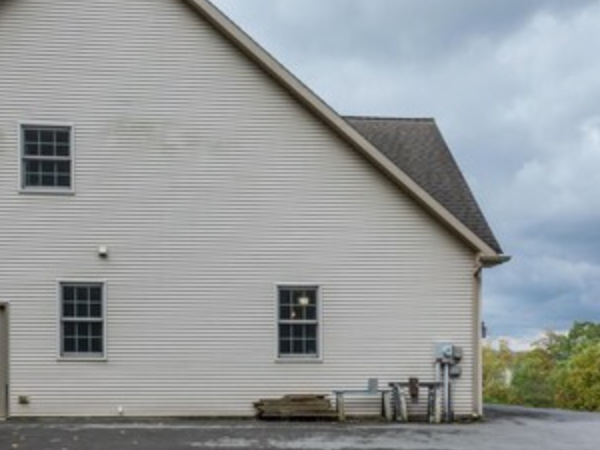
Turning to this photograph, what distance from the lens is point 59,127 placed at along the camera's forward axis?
13.7 meters

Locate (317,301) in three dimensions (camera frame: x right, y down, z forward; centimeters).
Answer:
(39, 171, 1450)

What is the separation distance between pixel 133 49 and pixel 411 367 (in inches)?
382

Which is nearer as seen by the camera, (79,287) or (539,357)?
(79,287)

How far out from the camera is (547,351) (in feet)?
152

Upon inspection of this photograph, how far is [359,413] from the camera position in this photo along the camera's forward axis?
14.4m

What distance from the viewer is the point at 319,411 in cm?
1406

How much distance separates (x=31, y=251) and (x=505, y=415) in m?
12.5

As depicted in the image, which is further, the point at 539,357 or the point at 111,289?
the point at 539,357

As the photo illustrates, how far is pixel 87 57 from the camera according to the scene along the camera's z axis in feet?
45.4

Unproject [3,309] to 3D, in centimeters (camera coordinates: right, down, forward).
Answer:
(-641, 178, 1360)

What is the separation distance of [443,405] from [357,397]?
6.44 ft

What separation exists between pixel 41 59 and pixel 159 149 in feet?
10.8

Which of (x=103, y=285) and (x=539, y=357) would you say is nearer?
(x=103, y=285)

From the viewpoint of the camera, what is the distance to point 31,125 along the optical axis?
1365 centimetres

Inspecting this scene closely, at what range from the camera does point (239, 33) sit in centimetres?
1408

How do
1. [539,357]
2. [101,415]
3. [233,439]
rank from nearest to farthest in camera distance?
[233,439] < [101,415] < [539,357]

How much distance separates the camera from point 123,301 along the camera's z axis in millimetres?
13883

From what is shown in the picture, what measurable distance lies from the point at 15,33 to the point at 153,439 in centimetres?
921

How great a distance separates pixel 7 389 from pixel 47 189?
4324 mm

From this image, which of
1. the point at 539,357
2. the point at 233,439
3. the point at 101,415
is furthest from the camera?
the point at 539,357

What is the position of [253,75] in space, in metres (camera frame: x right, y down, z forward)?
(-1.10, -3.56, 14.45)

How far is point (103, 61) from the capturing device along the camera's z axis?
13891mm
